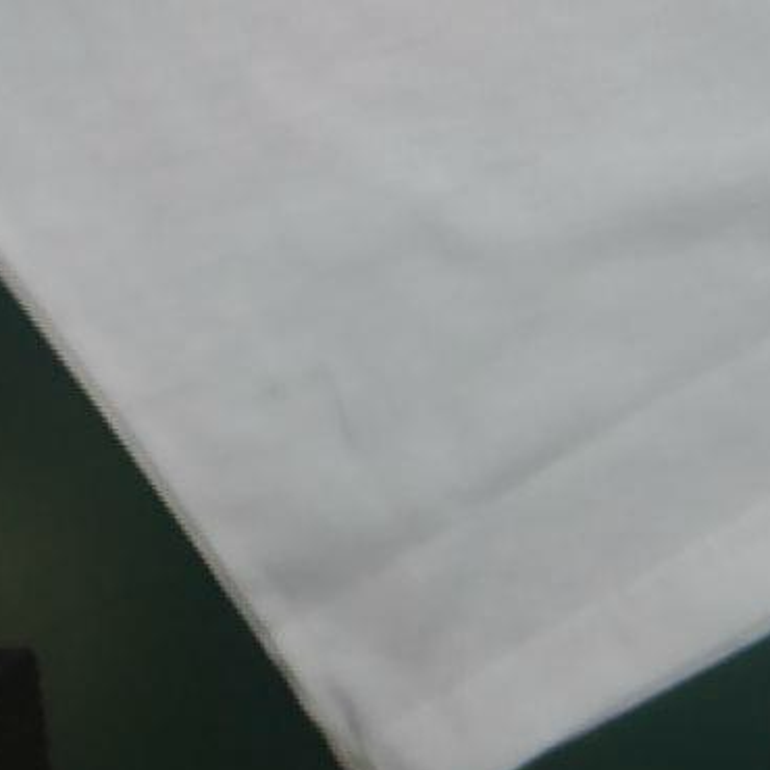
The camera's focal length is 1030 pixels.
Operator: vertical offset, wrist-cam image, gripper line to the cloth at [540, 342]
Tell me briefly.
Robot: 2.1 cm up in the tool frame.
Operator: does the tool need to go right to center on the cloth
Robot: yes
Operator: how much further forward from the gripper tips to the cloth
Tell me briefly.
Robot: Still 9.3 cm.
